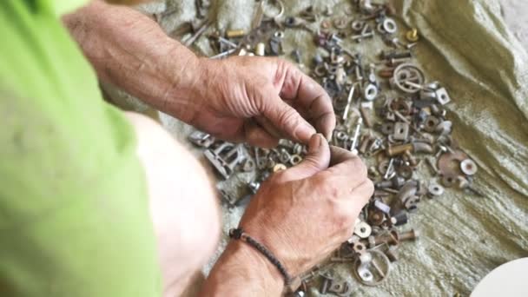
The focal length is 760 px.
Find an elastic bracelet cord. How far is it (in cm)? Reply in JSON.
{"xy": [262, 250], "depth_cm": 59.1}
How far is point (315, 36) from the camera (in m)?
0.917
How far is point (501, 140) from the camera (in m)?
0.828
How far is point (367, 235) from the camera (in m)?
0.805
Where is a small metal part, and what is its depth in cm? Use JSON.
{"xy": [225, 158], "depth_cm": 84.2}
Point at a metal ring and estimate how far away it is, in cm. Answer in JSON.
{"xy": [408, 78], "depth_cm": 88.9}
